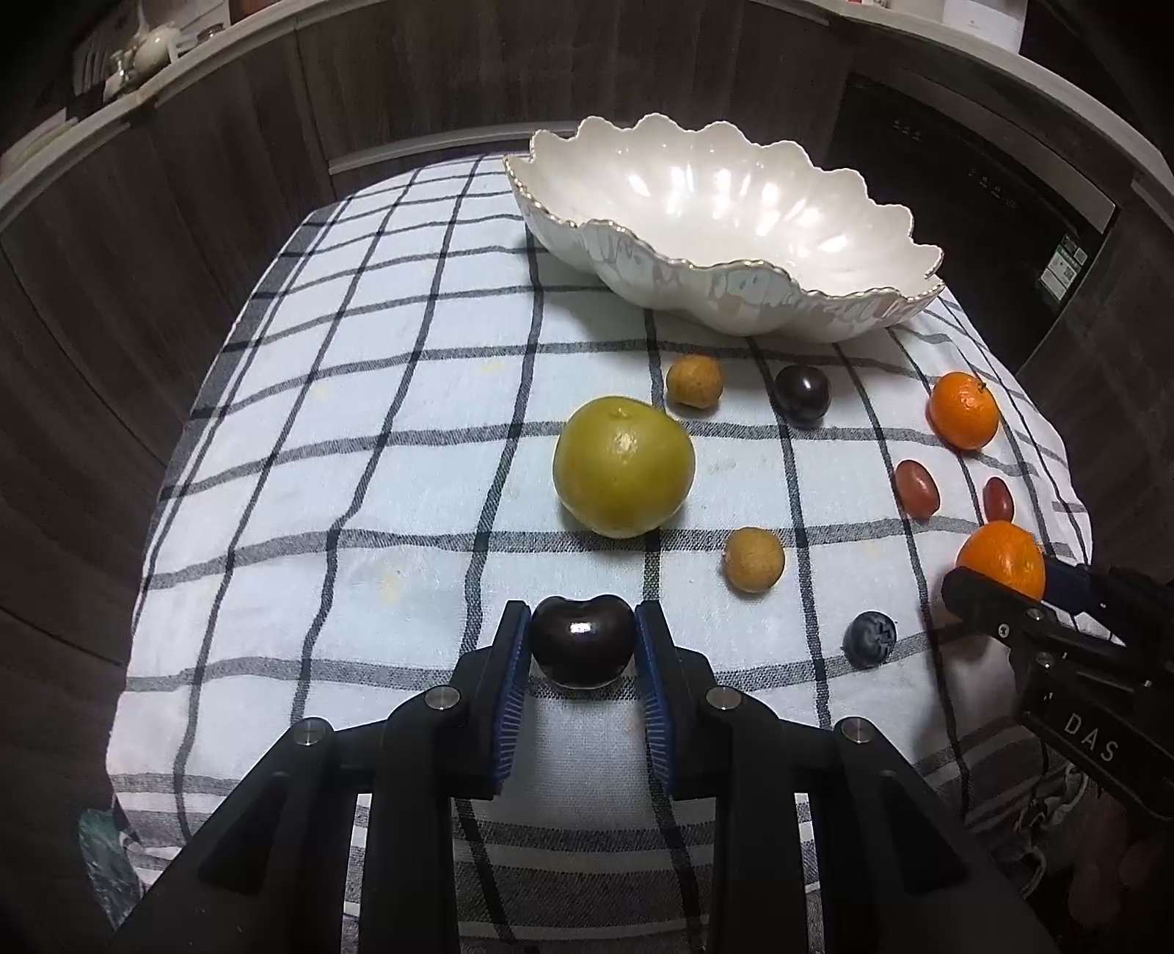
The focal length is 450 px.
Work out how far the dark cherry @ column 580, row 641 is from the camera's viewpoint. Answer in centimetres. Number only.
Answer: 11.0
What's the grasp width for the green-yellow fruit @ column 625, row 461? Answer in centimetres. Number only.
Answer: 4.5
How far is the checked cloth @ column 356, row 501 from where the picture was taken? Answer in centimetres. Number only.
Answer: 17.0
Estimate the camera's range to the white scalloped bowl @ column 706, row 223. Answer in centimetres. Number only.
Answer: 28.6
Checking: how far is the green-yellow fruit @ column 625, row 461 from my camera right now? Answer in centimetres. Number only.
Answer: 13.4
